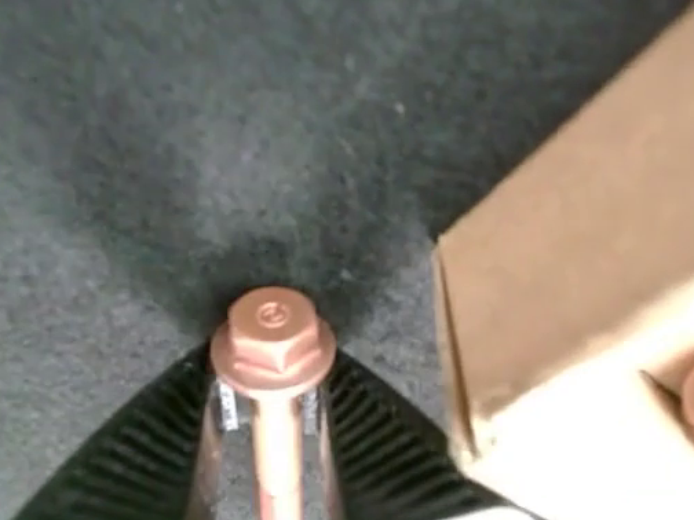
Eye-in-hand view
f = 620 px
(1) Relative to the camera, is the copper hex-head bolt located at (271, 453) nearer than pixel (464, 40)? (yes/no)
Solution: No.
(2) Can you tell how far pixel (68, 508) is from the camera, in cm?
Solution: 7.9cm.
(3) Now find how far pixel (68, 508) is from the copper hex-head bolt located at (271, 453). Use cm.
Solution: 4.8cm.
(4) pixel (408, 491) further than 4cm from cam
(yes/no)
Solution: Yes.
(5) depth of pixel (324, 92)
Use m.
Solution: 0.093m.
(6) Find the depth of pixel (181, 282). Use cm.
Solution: 11.6cm.
